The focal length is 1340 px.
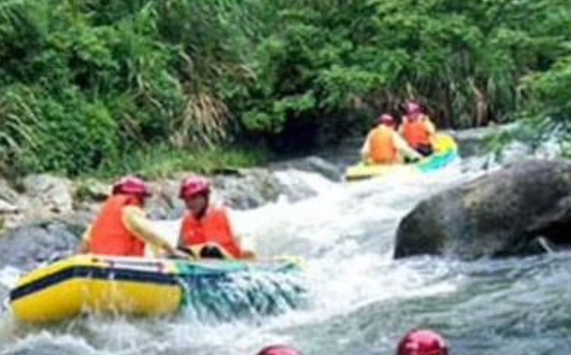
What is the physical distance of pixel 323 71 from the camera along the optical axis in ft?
70.3

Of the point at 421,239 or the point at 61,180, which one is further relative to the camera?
the point at 61,180

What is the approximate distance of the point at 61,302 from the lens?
31.0 ft

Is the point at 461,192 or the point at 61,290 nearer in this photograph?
the point at 61,290

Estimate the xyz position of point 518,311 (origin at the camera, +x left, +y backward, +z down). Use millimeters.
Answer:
(-1621, -9265, 930)

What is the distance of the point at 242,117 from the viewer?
789 inches

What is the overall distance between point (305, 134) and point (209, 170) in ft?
17.9

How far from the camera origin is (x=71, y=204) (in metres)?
14.0

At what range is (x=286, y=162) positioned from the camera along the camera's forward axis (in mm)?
19548

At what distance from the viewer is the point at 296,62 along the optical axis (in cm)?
2156

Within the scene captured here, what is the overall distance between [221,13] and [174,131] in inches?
113

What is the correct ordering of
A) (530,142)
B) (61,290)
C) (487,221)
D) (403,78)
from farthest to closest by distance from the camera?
(403,78) > (530,142) > (487,221) > (61,290)

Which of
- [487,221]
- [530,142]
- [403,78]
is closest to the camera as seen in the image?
[487,221]

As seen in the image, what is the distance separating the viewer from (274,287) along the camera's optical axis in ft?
33.1

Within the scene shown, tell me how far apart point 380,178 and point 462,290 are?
6.06 m

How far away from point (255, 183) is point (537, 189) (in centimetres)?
549

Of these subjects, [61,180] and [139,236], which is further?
[61,180]

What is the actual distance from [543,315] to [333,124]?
1323 cm

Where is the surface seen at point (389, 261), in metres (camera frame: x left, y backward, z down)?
(-0.94, -12.06, 0.76)

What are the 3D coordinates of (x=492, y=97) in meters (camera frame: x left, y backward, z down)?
(-3.49, -22.62, -1.34)

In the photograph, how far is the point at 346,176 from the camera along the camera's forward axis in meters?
16.7

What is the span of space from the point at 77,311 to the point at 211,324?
101 centimetres

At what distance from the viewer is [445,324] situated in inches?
360
